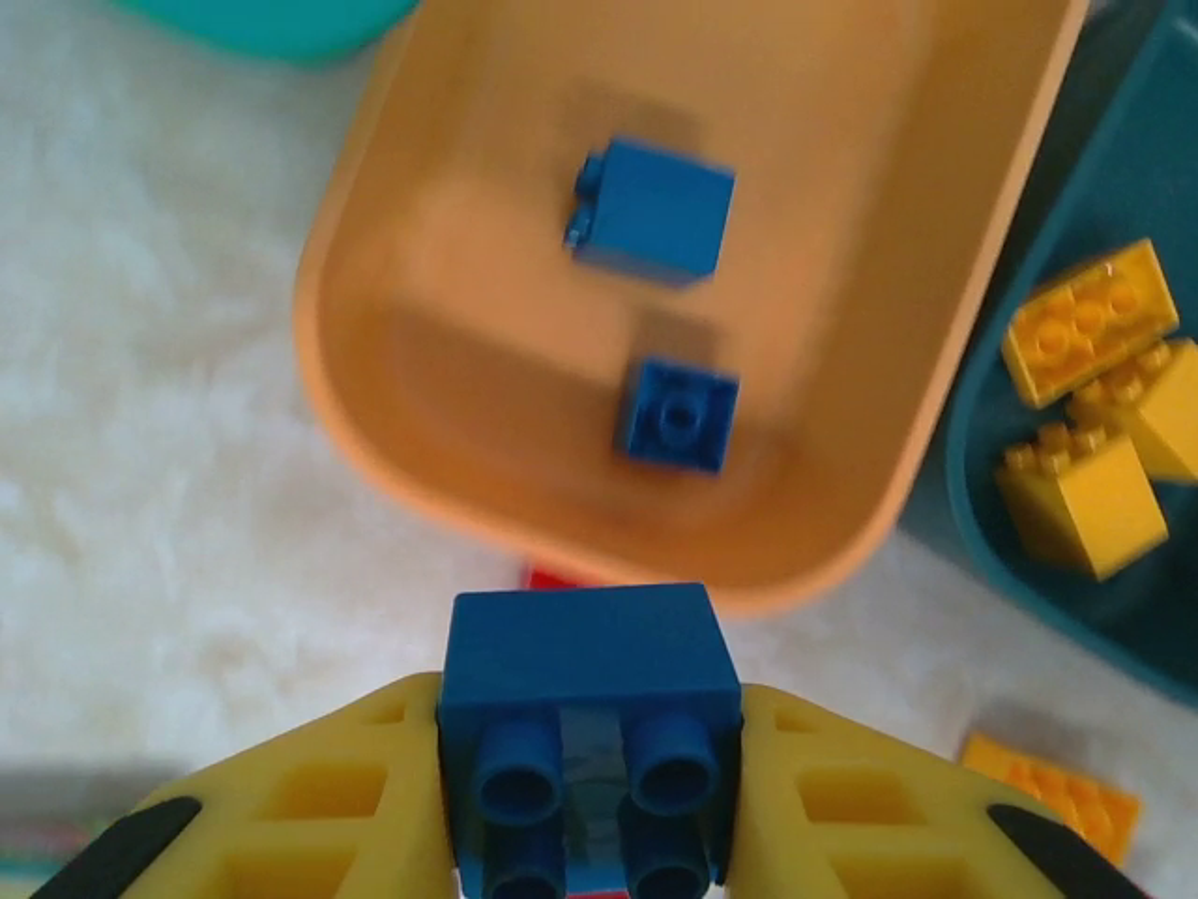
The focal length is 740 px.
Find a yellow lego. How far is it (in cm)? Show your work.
Pixel: (1092, 319)
Edges: (1008, 367), (1165, 279)
Size in pixels = sqrt((1165 - 1008)**2 + (367 - 279)**2) = 180 px
Real size ~ 6.5 cm
Depth = focal length * real size / size in pixels = 740 * 6.5 / 180 = 26.7 cm
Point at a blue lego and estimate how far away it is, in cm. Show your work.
Pixel: (588, 710)
Edges: (440, 741), (738, 741)
Size in pixels = 738 - 440 = 298 px
Real size ~ 3.0 cm
Depth = focal length * real size / size in pixels = 740 * 3.0 / 298 = 7.4 cm
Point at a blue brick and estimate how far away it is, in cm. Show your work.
Pixel: (680, 407)
Edges: (623, 403), (731, 428)
Size in pixels = sqrt((731 - 623)**2 + (428 - 403)**2) = 111 px
Real size ~ 3.4 cm
Depth = focal length * real size / size in pixels = 740 * 3.4 / 111 = 22.7 cm
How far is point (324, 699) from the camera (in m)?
0.237
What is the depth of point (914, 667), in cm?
27.6
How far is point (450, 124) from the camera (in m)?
0.223
